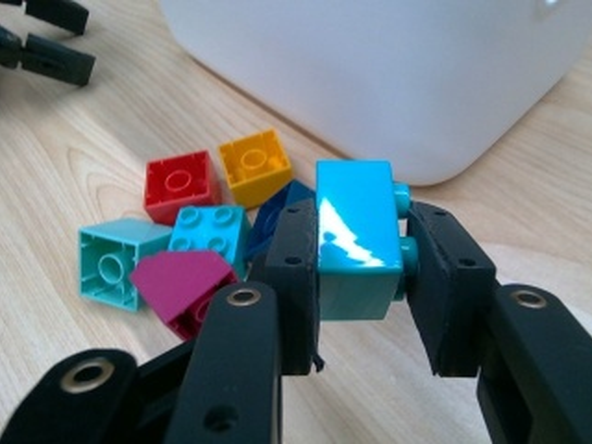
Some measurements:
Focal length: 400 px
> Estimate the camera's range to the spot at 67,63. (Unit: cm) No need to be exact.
29 centimetres
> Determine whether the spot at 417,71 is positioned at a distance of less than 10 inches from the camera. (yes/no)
Yes
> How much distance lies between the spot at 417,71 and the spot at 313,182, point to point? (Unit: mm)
91 millimetres
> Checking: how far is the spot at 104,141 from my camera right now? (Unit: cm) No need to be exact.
27 centimetres
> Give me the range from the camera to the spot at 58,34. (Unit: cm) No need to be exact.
36 centimetres
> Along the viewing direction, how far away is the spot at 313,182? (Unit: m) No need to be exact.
0.22 metres
